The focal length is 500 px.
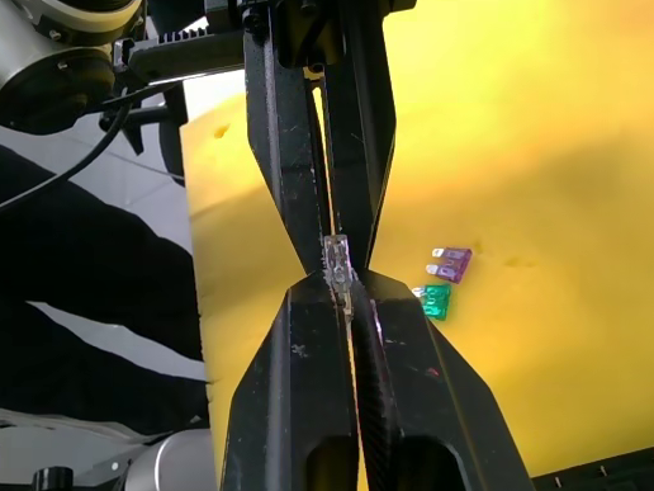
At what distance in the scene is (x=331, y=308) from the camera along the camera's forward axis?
7.5cm

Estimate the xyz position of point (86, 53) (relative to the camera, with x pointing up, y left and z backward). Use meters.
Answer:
(0.094, 0.117, -0.234)

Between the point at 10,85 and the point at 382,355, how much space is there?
0.790 ft

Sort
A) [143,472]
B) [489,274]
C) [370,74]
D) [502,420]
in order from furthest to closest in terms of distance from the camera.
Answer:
[143,472]
[489,274]
[370,74]
[502,420]

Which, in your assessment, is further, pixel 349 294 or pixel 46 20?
pixel 46 20

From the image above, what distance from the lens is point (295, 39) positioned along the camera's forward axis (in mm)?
118

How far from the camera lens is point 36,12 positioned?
20.9 cm

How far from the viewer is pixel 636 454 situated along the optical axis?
17.1 centimetres

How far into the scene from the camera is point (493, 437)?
6.1 centimetres

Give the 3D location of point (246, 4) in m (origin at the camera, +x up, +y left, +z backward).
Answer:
(0.058, 0.019, -0.119)

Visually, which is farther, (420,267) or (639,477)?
(420,267)

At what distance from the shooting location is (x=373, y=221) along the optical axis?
0.106 meters

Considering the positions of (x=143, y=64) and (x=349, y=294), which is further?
(x=143, y=64)

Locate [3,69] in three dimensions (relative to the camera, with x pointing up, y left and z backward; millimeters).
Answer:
(82, 151, -221)

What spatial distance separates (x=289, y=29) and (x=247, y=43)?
0.012 metres

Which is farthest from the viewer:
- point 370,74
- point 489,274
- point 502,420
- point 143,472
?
point 143,472

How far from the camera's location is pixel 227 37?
0.139 m

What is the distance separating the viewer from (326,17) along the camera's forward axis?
117mm

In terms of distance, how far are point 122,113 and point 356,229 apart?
0.235m

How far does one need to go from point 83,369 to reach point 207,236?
636mm

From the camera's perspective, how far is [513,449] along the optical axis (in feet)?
0.201

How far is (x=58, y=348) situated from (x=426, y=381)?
2.955 feet

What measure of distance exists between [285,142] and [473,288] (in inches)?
6.47
